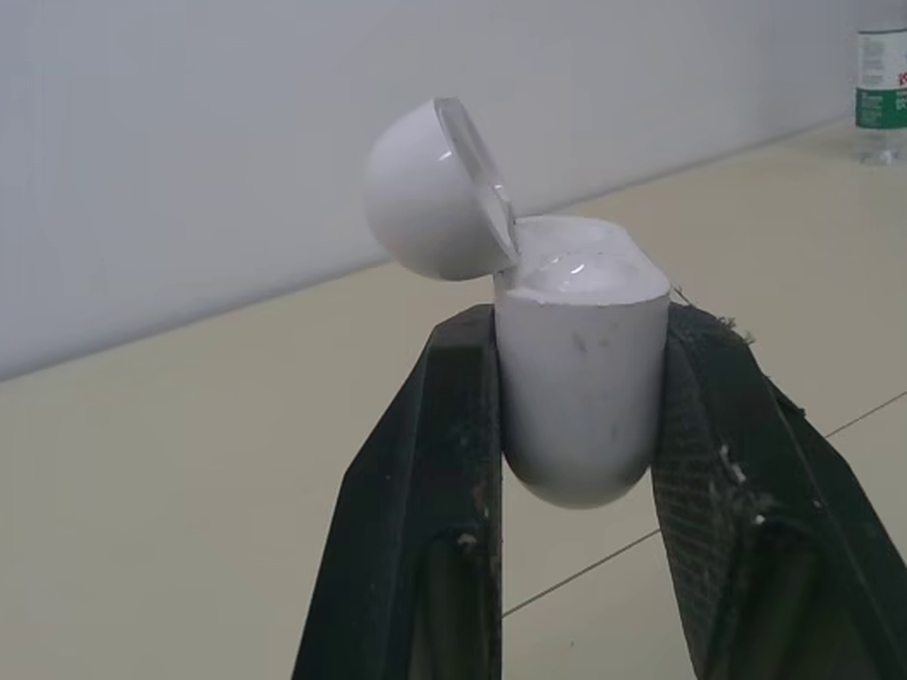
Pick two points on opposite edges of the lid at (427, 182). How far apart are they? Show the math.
Real size ≈ 1.9 cm
Edge pixels: (403, 116), (463, 279)
Size in the image = √((463 − 403)² + (279 − 116)²) = 174 px
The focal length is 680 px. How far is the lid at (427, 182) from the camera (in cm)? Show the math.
Depth = focal length × real size / size in the image = 680 × 1.9 / 174 = 7.4 cm
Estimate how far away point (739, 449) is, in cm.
6.4
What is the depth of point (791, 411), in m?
0.069
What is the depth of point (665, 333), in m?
0.080
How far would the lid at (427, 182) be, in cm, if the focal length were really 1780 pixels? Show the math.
Depth = focal length × real size / size in the image = 1780 × 1.9 / 174 = 19.4 cm
